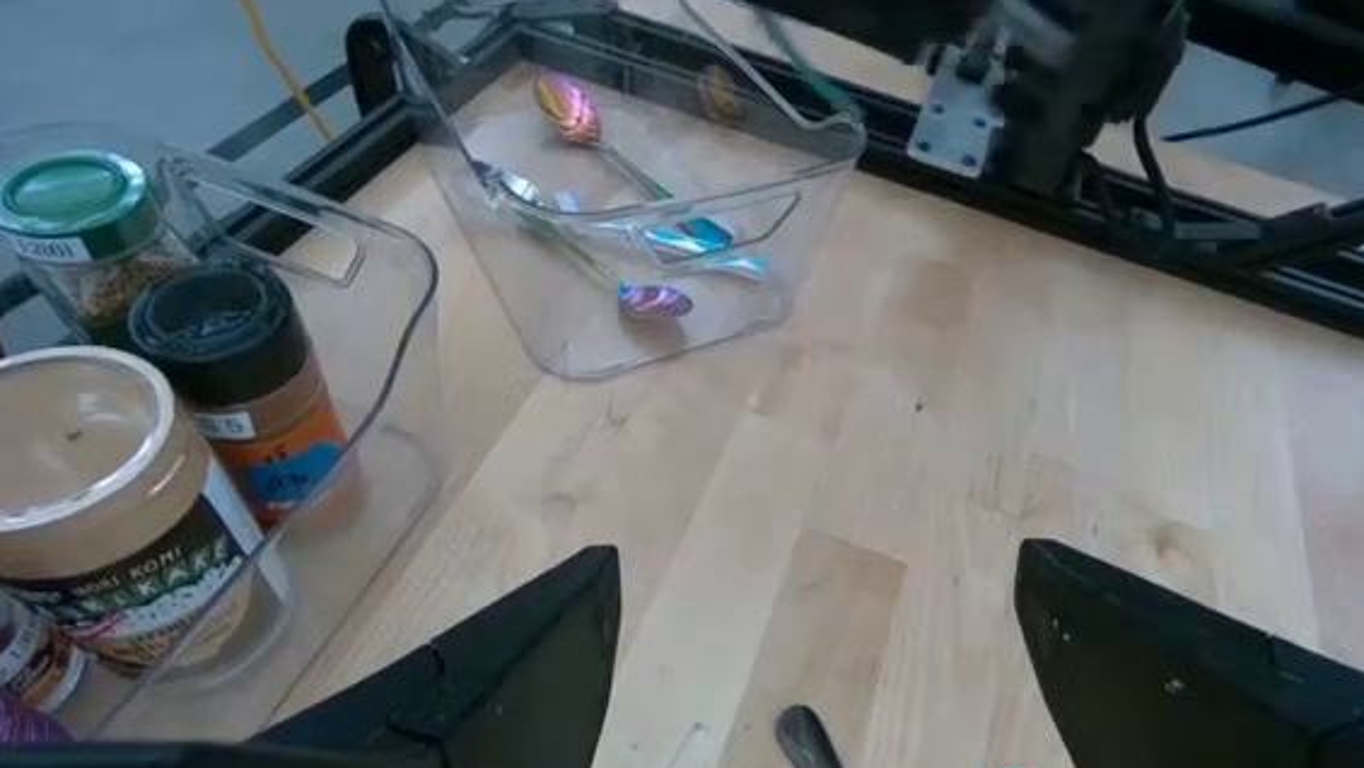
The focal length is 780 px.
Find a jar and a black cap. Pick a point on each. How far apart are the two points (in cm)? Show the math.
Jar: pixel (71, 206), depth ≈ 24.6 cm
Black cap: pixel (216, 327), depth ≈ 23.5 cm
Gap in the image plane ≈ 6.7 cm
Depth gap = 24.6 - 23.5 = 1.1 cm
Straight-line distance = √(gap in the image plane² + depth gap²) = √(6.7² + 1.1²) = 6.8 cm
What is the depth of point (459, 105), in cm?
50.2
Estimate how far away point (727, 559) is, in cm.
32.9
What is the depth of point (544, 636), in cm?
7.7
